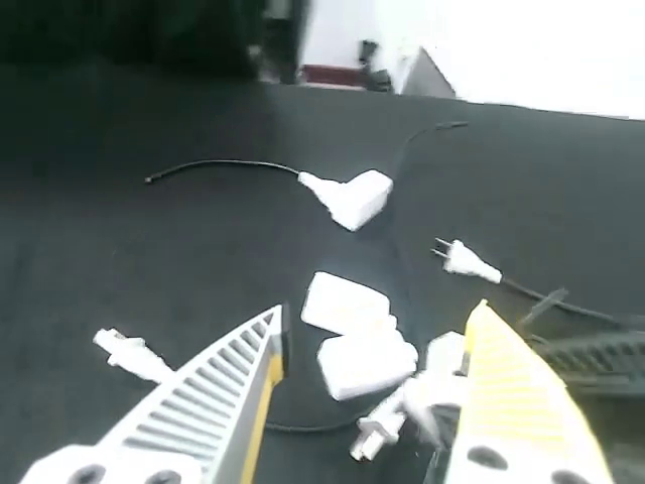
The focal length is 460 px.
At what distance from the camera does the spot at pixel x=94, y=253 appear? (in inches) -> ~11.3 in
At what distance from the camera does the spot at pixel x=277, y=171 appear? (in inches) -> ~14.6 in
At what distance from the camera does the white outlet block at x=368, y=364 appear? (in inches) -> ~10.0 in
At what distance from the camera does the spot at pixel x=593, y=221 appear? (in inches) -> ~16.4 in
At what distance from the camera does the spot at pixel x=251, y=35 appear? (in inches) -> ~16.4 in
At what distance from the camera does the spot at pixel x=49, y=416 appear? (in inches) -> ~8.9 in
